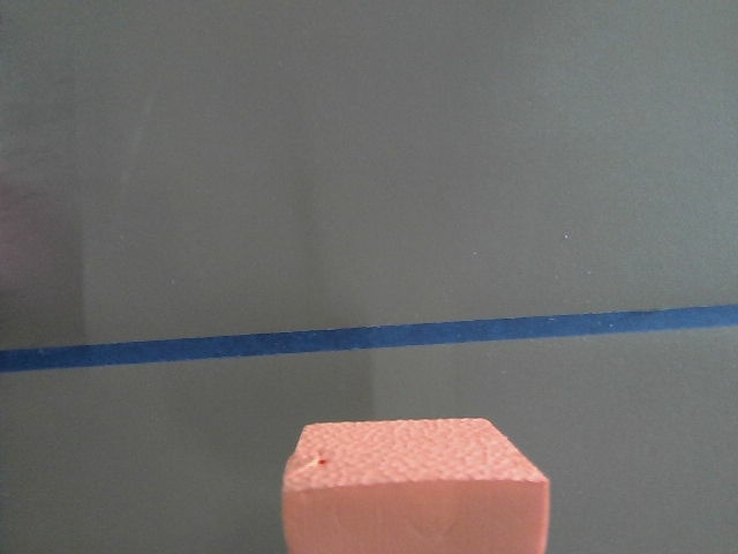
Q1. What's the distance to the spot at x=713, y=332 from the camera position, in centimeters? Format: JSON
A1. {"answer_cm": 24.3}

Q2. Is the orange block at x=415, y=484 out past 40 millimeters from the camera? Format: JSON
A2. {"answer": true}

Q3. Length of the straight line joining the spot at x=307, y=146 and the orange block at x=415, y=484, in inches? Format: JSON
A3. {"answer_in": 7.1}

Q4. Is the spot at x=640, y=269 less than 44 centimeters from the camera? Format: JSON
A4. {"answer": true}

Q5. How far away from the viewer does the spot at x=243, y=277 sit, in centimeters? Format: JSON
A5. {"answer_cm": 24.3}

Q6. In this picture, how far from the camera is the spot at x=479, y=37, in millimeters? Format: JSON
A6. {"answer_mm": 257}

